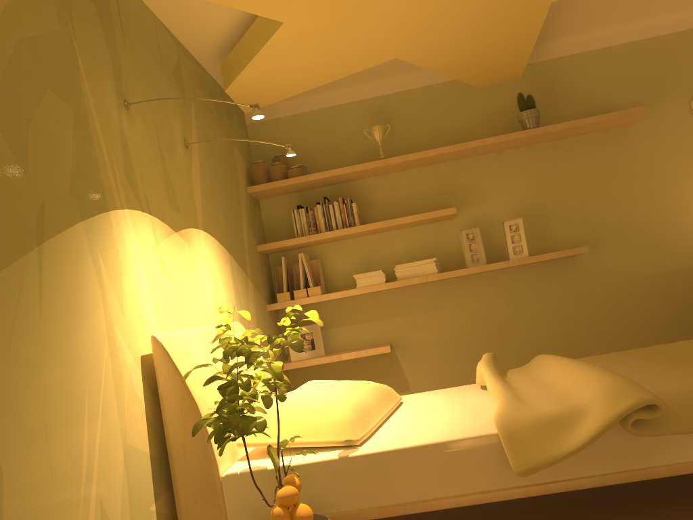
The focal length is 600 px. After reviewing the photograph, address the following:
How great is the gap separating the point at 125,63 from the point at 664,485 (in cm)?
265

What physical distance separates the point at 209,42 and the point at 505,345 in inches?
105

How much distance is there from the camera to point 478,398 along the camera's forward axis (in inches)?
101

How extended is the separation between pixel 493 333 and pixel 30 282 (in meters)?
3.15

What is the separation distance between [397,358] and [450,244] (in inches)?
34.1

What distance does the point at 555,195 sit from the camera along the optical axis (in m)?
4.09

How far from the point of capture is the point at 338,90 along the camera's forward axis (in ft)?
14.1

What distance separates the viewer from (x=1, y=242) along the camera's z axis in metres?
1.47

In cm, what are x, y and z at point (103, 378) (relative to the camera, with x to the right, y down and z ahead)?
(-73, 36, 181)

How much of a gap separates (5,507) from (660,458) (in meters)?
1.81

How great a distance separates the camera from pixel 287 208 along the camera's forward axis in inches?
169

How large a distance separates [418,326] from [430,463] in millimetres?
2211

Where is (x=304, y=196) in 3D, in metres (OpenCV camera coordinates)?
(-0.30, -0.45, 4.28)

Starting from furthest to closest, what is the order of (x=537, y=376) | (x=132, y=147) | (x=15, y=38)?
(x=537, y=376) > (x=132, y=147) > (x=15, y=38)

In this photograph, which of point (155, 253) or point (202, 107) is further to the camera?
point (202, 107)

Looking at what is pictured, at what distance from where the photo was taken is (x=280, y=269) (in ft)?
13.8

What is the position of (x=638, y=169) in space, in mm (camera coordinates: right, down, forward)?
(1965, -608, 4037)

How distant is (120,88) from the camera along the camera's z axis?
232cm

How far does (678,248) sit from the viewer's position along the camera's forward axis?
398 centimetres

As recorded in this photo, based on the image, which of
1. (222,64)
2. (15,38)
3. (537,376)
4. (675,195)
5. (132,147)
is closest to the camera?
(15,38)

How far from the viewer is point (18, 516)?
1.35 meters

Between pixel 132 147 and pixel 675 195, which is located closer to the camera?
pixel 132 147

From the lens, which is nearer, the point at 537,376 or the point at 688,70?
the point at 537,376
